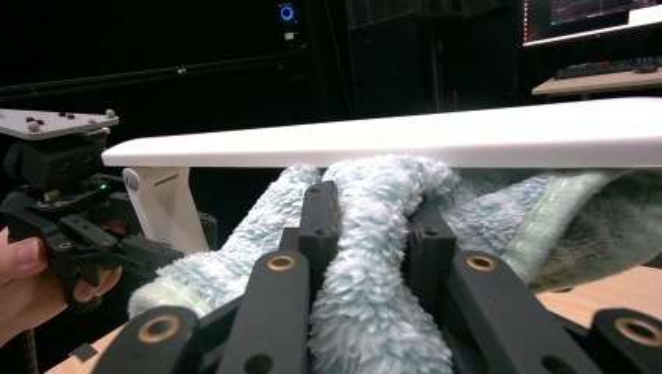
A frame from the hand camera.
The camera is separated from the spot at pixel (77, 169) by 23.8 cm.
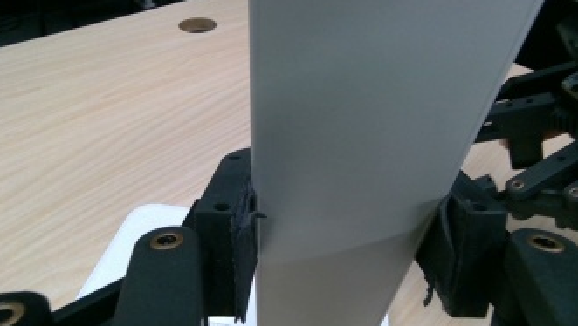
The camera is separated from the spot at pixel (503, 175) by 31.4 cm.
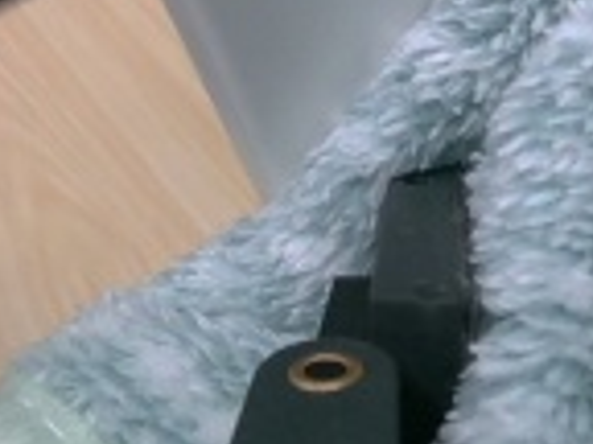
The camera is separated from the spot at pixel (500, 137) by 9.3 cm.
